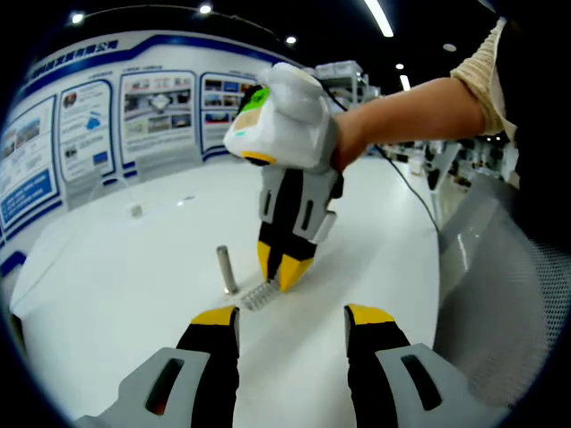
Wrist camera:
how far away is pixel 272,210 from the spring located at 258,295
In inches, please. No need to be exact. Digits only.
4
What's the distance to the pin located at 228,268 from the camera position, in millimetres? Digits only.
179
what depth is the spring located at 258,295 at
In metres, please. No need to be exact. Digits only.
0.18
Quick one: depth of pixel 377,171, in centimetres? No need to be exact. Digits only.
90
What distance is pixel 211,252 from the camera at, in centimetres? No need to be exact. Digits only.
27
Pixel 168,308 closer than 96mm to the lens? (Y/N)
N.
